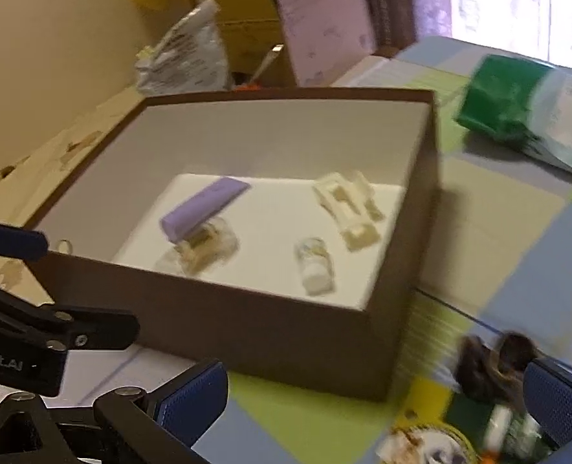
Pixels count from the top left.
<question>Estimate depth: the dark hair clip at x=494, y=366. Answer in inches. Answer in JSON.</question>
<answer>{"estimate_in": 10.8}</answer>
<question>From this vantage point, how far off is the spot at x=210, y=58 (inches)? Answer in JSON.</question>
<answer>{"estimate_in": 48.0}</answer>
<question>What distance is the spot at x=426, y=127 from the camera at (inches)? Answer in JSON.</question>
<answer>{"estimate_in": 14.5}</answer>
<question>Is the spot at x=292, y=7 at a shallower depth than the spot at x=10, y=72? Answer in JSON.</question>
<answer>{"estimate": true}</answer>
<question>How far into the scene is the spot at x=389, y=349, counting from the camera (inches)? Answer in JSON.</question>
<answer>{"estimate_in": 12.6}</answer>
